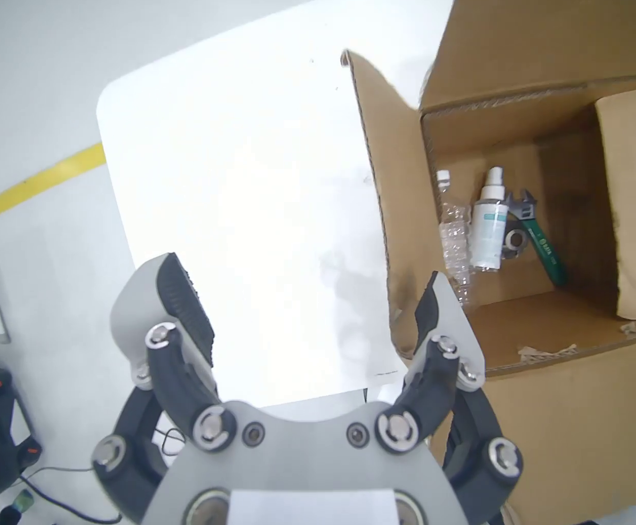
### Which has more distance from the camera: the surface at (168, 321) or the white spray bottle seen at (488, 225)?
white spray bottle seen at (488, 225)

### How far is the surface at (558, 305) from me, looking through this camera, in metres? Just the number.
0.297

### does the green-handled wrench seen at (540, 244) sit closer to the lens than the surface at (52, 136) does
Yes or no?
yes

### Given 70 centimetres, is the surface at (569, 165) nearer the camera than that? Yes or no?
yes

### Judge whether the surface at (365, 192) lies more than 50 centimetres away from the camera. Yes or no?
no

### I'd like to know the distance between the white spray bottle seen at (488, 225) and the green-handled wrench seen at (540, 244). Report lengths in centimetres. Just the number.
9.6

